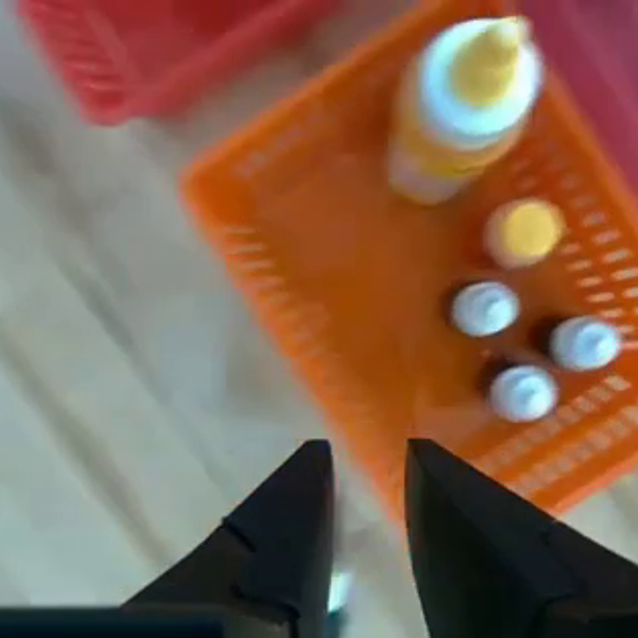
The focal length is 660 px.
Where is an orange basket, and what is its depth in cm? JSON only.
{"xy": [352, 263], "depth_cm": 25.4}
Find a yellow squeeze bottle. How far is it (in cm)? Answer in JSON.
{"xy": [470, 88], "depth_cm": 15.0}
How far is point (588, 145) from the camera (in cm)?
19.2
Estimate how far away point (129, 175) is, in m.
0.256
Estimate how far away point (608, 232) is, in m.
0.209
